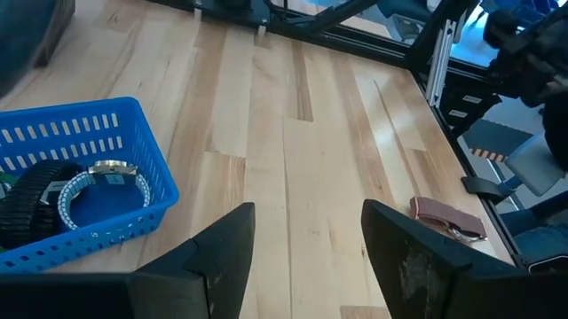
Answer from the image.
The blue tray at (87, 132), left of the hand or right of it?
My answer: left.

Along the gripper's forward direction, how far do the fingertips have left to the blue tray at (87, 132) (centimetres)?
13.5 centimetres in the pointing direction.

